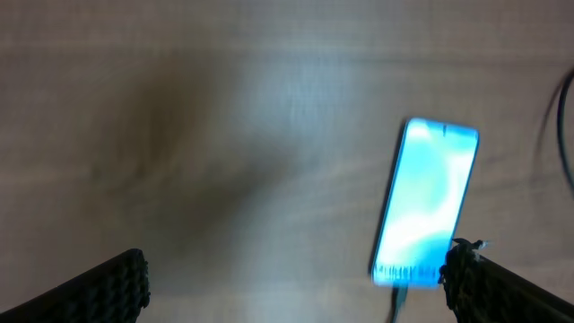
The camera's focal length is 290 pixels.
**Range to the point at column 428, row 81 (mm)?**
259 millimeters, roughly.

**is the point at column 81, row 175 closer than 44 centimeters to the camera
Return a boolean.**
true

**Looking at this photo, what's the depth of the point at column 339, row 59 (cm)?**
It's 24.5 centimeters away.

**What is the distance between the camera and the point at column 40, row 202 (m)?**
About 0.231 meters.

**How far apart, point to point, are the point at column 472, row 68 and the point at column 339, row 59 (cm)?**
I get 12.6 centimeters.

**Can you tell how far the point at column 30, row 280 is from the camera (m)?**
Roughly 0.240 meters from the viewpoint.

